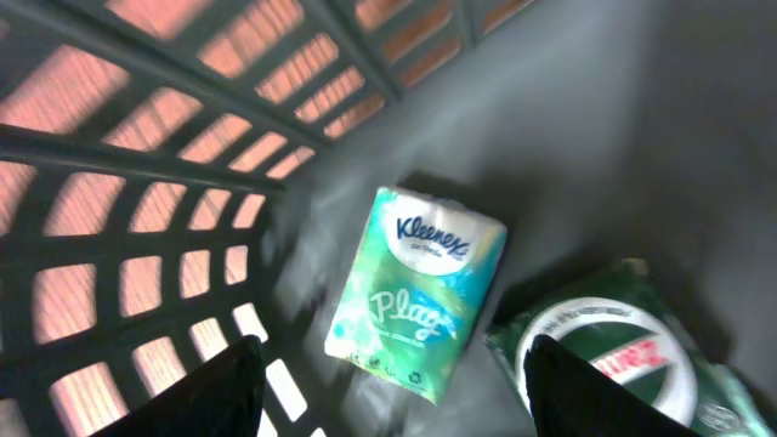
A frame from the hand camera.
The pale green packet at pixel [430, 248] lies ahead of the gripper tips, along the gripper axis, by 6.2 centimeters.
The left/right gap between the gripper fingers and the pale green packet at pixel [430, 248] measures 1.5 centimeters to the right.
Laterally, the snack bag at pixel [605, 316] lies away from the gripper tips by 7.9 centimeters to the right.
